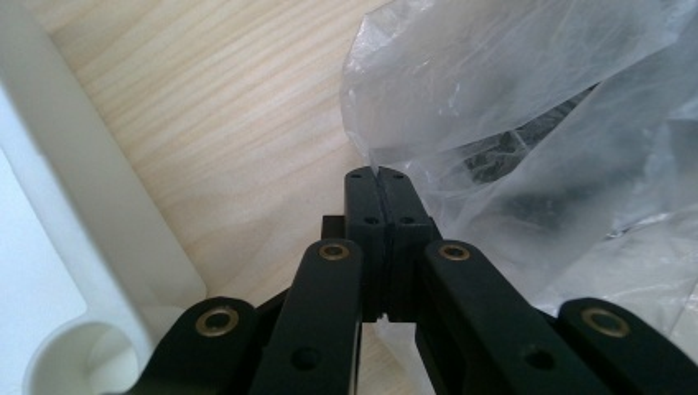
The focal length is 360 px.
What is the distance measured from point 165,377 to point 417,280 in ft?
0.173

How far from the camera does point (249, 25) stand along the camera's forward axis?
163 mm

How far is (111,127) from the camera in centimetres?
14.9

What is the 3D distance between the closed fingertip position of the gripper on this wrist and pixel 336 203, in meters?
0.034

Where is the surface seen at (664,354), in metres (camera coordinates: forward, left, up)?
(0.052, -0.047, -0.023)

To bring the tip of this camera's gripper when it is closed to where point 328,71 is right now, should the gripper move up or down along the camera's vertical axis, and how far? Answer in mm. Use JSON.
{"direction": "up", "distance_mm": 58}

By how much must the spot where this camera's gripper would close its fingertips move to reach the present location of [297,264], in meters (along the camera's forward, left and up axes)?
(0.024, 0.030, -0.023)

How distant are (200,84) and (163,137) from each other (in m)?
0.028

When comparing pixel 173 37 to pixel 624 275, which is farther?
pixel 173 37

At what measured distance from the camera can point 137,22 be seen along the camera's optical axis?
0.163 m

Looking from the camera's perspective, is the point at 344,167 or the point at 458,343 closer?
the point at 458,343

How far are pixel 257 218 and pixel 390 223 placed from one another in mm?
70

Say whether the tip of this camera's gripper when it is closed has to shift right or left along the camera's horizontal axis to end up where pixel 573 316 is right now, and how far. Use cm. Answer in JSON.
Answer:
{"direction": "right", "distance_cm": 2.8}

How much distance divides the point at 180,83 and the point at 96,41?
0.045 meters

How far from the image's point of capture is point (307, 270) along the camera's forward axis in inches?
2.75

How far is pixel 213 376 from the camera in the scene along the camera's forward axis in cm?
4.9

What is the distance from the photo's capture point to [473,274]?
0.069m

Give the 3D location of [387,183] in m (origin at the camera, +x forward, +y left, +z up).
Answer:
(0.105, -0.011, 0.004)

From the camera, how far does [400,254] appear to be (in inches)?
3.32

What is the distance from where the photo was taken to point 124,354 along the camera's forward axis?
0.203 feet

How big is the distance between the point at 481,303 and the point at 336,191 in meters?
0.089

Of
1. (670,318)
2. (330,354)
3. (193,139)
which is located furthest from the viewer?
(193,139)

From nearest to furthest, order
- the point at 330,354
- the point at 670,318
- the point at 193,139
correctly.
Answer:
the point at 330,354
the point at 670,318
the point at 193,139

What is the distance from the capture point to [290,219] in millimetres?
140

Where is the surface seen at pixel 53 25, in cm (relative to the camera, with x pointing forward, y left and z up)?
(16.1, 13.4, 7.8)

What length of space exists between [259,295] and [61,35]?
149mm

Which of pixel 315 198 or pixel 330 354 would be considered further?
pixel 315 198
